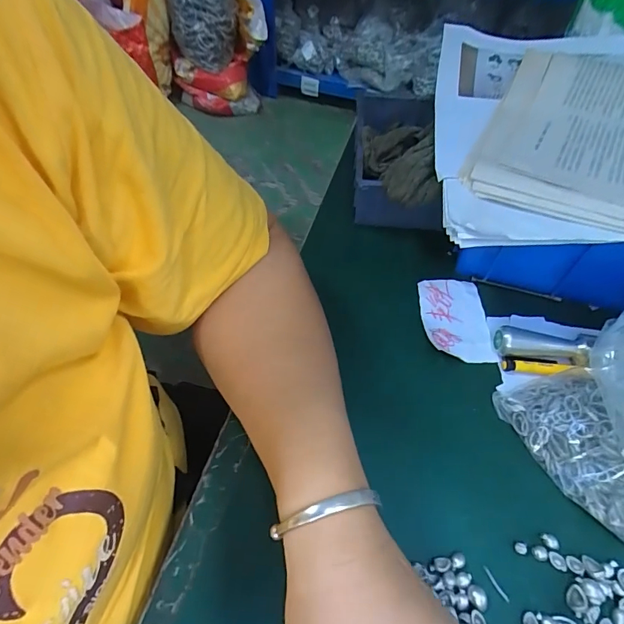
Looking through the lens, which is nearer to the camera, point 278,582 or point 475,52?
point 278,582

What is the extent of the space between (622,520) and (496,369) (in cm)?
11.2

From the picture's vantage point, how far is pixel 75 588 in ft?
0.56

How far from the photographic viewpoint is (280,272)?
25.9 centimetres

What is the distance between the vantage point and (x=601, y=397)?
281mm

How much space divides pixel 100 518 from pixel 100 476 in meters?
0.02

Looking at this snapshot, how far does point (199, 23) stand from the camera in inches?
87.68

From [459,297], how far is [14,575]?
1.037ft

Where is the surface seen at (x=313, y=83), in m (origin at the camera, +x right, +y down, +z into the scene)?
(0.008, -1.187, 2.167)

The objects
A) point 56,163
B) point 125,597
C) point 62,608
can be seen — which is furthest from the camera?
point 125,597

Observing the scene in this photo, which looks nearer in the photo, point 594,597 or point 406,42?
point 594,597

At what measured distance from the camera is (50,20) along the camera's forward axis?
138mm

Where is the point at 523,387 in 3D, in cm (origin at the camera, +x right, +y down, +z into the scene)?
(15.0, 5.3, 29.6)

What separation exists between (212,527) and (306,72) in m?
2.40

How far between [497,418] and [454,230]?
13.2cm

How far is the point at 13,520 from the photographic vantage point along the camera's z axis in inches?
5.97

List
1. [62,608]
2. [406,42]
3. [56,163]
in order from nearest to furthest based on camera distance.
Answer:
[56,163]
[62,608]
[406,42]

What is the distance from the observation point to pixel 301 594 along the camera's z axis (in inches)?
6.42

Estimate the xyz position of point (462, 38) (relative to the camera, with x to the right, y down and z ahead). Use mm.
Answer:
(136, -247, 376)

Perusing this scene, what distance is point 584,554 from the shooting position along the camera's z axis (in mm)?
240

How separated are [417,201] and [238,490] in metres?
0.24

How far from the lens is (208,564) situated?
0.23 metres

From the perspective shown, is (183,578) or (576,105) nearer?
(183,578)
